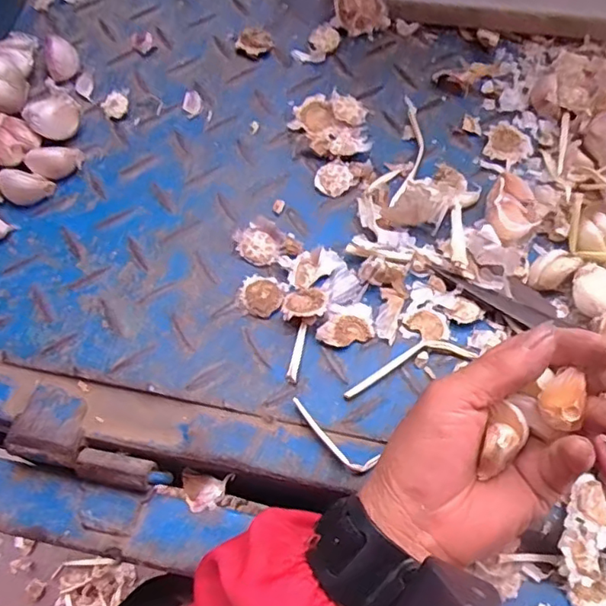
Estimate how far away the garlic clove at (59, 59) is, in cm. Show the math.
Opposite edges: (58, 35), (58, 84)
Actual size ≈ 3.4 cm
Size in the image = 84 − 35 = 49 px
Focal length ≈ 570 px
Depth = focal length × actual size / size in the image = 570 × 3.4 / 49 = 39.6 cm
